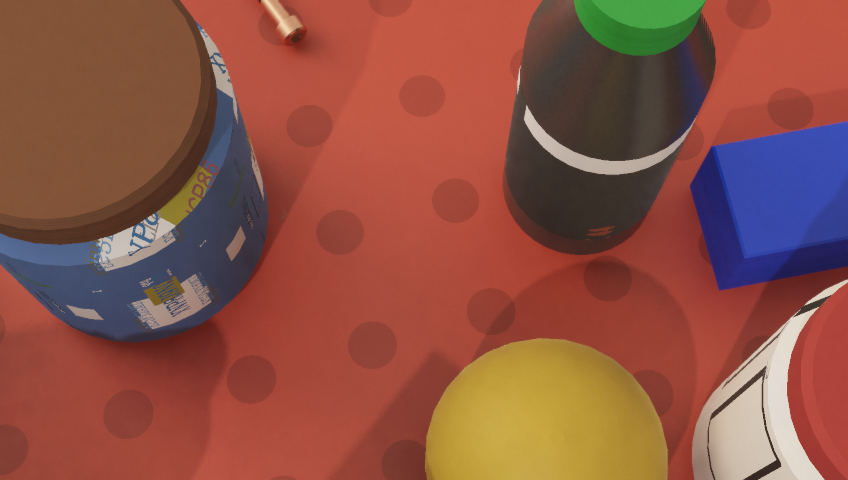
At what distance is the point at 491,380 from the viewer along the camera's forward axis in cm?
33.1

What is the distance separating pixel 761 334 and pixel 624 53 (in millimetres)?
139

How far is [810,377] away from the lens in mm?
275

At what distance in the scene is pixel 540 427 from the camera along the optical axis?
0.319m

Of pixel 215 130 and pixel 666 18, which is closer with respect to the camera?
pixel 666 18

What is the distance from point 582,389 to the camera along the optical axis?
1.066 feet

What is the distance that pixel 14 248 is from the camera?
313mm

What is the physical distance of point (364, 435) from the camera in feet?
1.262

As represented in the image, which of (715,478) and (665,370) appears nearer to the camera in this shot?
(715,478)

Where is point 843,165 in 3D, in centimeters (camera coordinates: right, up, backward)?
(12.5, 2.2, -37.6)

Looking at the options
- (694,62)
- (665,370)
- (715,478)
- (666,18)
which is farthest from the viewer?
(665,370)

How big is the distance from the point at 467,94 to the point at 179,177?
140 millimetres

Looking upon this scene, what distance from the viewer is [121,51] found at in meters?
0.311

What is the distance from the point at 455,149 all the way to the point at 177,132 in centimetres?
13.1

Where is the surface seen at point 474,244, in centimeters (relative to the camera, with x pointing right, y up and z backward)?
(1.6, -0.1, -40.4)

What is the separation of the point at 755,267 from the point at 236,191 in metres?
0.156

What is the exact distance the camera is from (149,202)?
0.304m

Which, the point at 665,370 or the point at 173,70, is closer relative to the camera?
the point at 173,70

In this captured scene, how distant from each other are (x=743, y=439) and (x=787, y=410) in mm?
30

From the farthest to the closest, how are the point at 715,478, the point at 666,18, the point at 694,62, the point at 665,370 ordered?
the point at 665,370
the point at 715,478
the point at 694,62
the point at 666,18

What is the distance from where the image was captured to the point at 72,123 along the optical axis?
305 millimetres

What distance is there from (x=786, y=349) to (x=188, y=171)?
0.150 metres

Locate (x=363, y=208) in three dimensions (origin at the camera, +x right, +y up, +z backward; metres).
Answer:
(-0.020, 0.010, -0.408)
